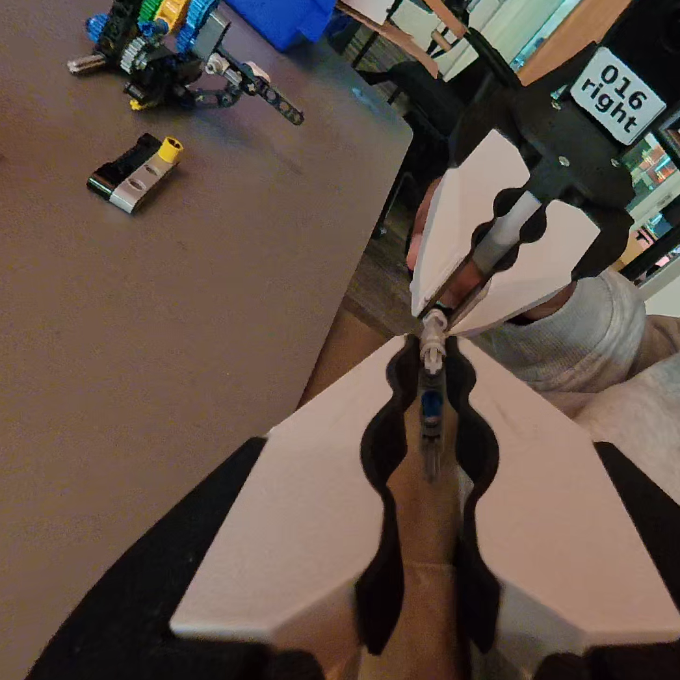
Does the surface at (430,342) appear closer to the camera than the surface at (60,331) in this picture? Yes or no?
yes

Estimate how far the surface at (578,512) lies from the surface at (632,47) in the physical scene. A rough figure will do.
It's about 9 inches.

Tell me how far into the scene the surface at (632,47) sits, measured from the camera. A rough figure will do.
I'd estimate 8 inches.

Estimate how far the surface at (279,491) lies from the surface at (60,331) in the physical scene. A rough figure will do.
Just about 4 inches.

